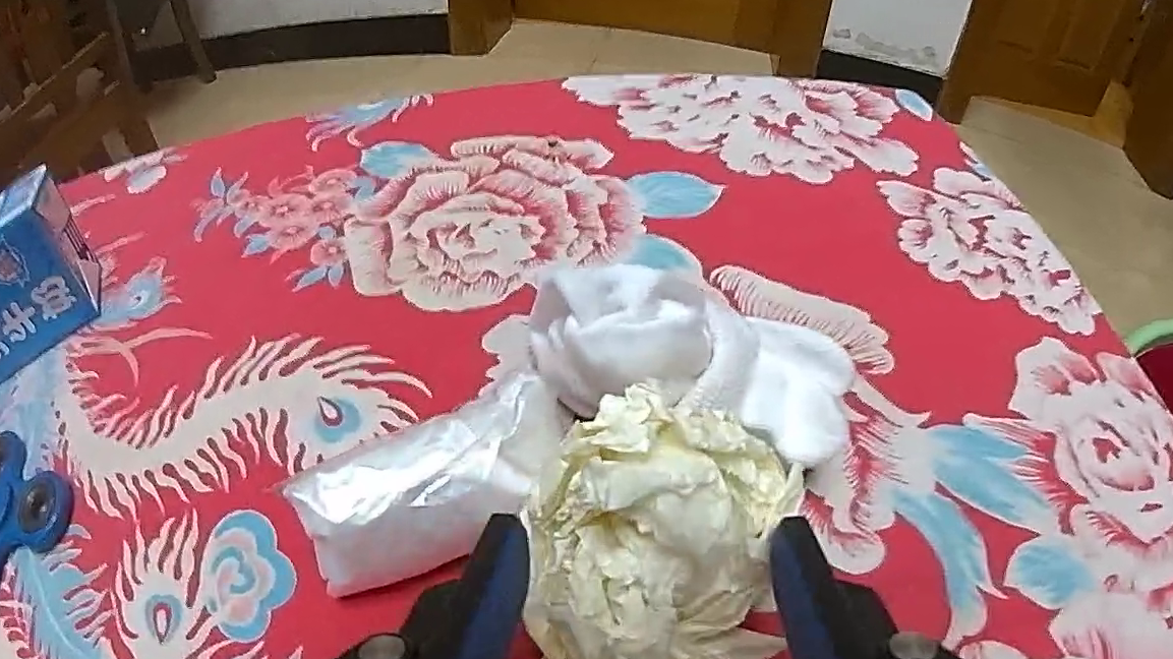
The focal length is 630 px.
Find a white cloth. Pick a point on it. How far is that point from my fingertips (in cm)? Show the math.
Where the fingertips would meet: at (656, 533), depth ~ 13.1 cm
White cloth: at (604, 328), depth ~ 13.9 cm
Ahead = object depth - fingertip depth = 13.9 - 13.1 = 0.8 cm
Right of the fingertips ~ -1.2 cm
Down from the fingertips ~ -4.4 cm
Total distance = sqrt(ahead**2 + right**2 + down**2) = sqrt(0.8**2 + (-1.2)**2 + (-4.4)**2) = 4.6 cm
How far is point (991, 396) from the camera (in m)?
0.196
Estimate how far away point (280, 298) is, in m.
0.199
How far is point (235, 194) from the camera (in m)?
0.236
